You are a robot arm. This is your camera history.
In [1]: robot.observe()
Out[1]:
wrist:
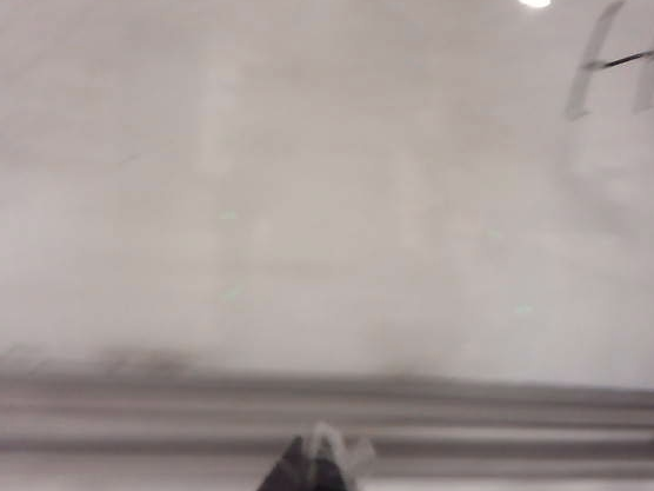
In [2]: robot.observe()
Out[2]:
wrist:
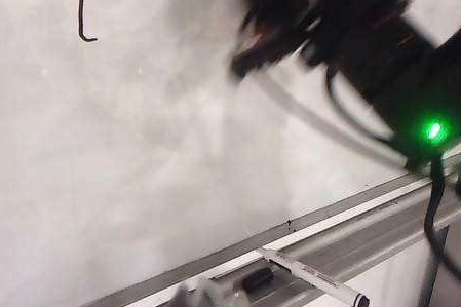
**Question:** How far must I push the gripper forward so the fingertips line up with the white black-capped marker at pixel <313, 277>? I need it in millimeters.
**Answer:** ~268 mm

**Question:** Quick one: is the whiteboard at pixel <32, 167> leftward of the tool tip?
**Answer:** Yes

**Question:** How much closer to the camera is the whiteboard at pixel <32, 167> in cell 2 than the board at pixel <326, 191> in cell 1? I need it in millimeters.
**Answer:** 73 mm

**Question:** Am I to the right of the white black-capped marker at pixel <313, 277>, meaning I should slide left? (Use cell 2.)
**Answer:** No

